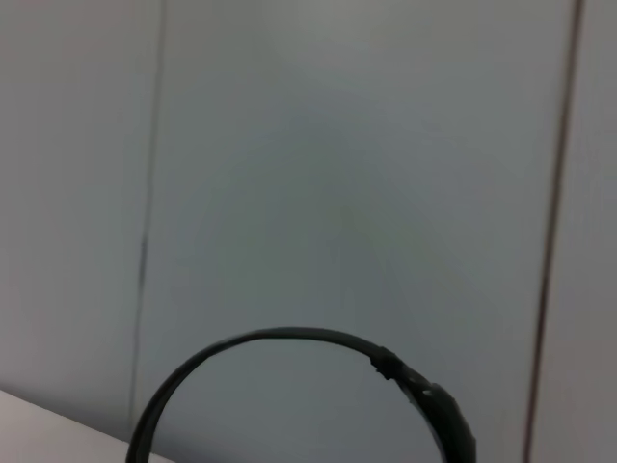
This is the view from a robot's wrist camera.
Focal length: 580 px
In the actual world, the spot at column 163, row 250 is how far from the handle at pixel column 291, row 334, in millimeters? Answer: ~161 mm
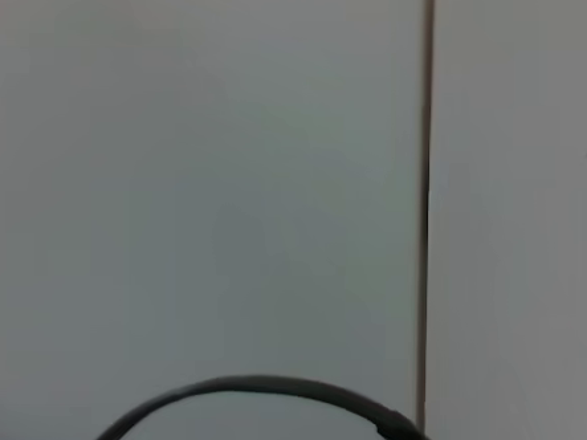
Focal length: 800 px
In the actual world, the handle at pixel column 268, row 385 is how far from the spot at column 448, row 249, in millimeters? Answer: ~133 mm
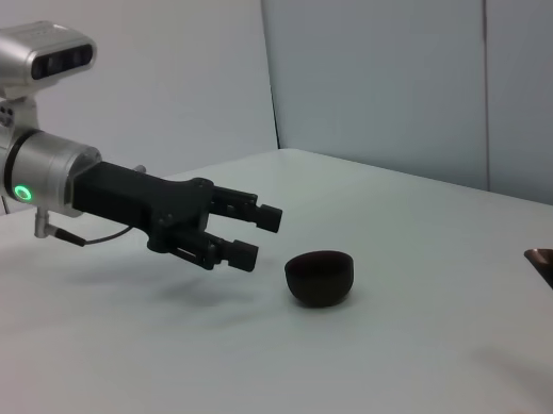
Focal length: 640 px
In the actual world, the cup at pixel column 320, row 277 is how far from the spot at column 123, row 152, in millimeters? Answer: ~485 mm
